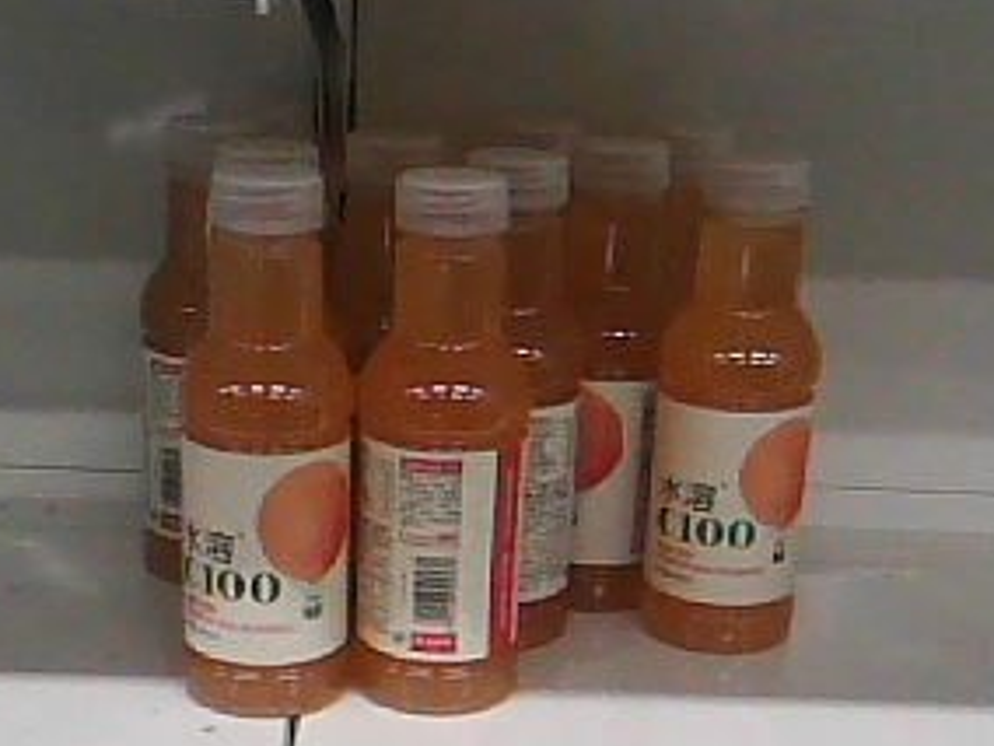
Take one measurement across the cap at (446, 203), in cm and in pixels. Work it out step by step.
Real span ≈ 3.9 cm
Endpoints: (397, 203), (509, 203)
Apparent span = 509 - 397 = 112 px
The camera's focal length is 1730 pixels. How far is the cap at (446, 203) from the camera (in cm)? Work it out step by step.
Depth = focal length · real span / apparent span = 1730 · 3.9 / 112 = 60.2 cm
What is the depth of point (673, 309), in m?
0.703
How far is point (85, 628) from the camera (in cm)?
71.2
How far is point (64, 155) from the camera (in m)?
0.797
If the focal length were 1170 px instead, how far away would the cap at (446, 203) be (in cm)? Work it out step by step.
Depth = focal length · real span / apparent span = 1170 · 3.9 / 112 = 40.7 cm
